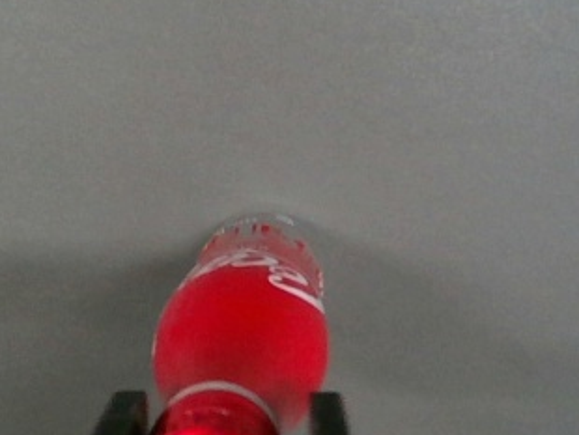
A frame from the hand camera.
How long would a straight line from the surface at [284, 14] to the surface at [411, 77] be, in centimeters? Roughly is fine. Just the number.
6

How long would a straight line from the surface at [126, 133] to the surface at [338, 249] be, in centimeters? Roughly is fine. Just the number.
10

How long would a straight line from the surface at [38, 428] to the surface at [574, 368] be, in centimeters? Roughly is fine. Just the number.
24

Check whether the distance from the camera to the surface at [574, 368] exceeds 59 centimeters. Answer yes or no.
No

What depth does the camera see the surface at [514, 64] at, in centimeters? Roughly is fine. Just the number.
30

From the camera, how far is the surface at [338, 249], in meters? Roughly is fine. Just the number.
0.31

